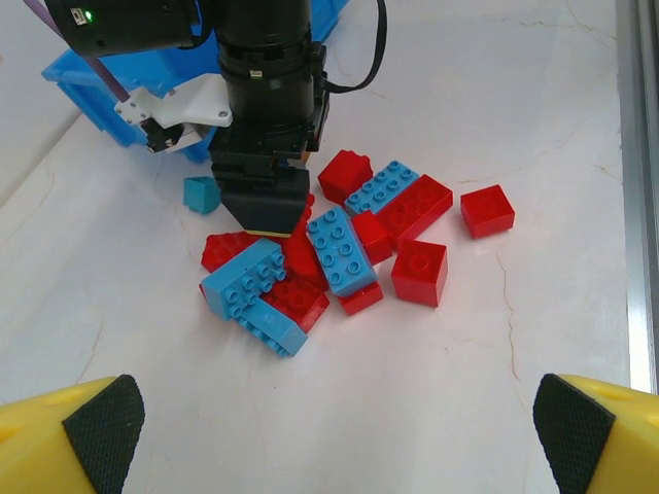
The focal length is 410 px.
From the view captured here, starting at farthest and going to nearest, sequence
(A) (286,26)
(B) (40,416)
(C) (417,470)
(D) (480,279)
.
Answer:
(D) (480,279) → (C) (417,470) → (A) (286,26) → (B) (40,416)

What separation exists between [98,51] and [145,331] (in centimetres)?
24.3

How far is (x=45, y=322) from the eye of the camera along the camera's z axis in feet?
1.32

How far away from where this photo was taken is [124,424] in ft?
0.29

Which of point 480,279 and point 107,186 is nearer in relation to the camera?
point 480,279

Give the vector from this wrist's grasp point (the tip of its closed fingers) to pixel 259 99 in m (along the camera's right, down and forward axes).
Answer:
(-0.044, -0.124, 0.151)

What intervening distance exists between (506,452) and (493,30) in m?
0.44

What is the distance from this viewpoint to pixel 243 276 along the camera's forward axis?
0.969ft

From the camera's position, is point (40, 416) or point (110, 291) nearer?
point (40, 416)

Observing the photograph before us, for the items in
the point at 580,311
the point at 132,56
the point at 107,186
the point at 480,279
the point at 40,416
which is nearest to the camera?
the point at 40,416

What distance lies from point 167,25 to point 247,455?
0.27 meters

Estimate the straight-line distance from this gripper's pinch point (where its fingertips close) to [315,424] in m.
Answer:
0.21

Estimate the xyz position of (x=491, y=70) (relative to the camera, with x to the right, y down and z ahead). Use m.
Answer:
(0.172, -0.188, 0.429)

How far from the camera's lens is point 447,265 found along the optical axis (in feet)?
1.00

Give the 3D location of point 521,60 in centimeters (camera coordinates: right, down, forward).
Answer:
(20.3, -19.8, 42.6)

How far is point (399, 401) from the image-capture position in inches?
10.82

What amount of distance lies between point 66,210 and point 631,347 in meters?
0.58

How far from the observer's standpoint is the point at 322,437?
0.904ft

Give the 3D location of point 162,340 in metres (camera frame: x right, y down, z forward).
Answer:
(-0.147, 0.082, 0.354)

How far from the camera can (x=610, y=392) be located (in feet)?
0.26

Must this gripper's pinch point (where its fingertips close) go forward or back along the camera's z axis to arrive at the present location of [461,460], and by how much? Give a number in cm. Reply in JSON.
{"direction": "forward", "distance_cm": 15.4}

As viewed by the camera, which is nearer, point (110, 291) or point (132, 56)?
point (110, 291)

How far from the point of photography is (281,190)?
280 millimetres

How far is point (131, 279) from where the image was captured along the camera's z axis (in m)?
0.40

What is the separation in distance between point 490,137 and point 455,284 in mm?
159

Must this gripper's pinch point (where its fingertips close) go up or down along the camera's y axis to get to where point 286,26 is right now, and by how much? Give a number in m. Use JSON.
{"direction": "up", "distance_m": 0.155}

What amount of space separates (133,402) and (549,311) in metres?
0.27
